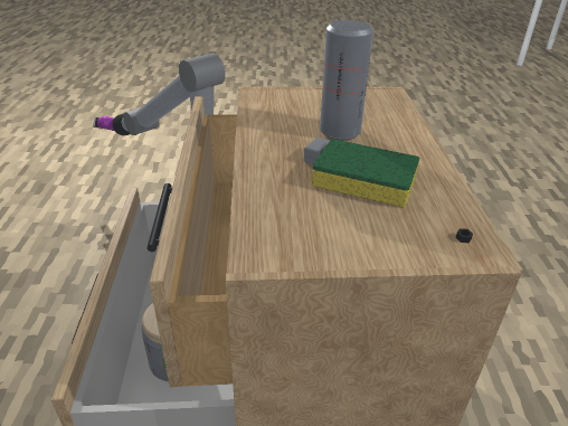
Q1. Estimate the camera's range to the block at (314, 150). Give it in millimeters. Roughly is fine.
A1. 540

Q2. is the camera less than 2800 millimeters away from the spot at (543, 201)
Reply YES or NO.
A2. YES

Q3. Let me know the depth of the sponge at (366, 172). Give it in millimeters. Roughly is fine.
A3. 489

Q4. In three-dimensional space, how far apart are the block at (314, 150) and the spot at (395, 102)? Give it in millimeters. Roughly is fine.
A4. 224

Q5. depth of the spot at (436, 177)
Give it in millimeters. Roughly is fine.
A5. 536

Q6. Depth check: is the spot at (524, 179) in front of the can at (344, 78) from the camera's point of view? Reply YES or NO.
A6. NO

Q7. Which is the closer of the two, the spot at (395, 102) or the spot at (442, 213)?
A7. spot at (442, 213)

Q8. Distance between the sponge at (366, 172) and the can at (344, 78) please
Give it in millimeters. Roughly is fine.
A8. 129

